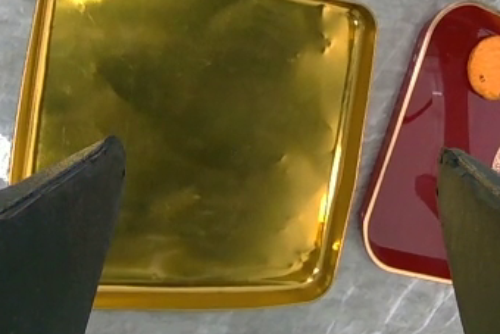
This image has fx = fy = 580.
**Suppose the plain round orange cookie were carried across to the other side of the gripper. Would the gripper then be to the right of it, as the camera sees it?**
yes

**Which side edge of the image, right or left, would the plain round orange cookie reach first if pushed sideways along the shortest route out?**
right

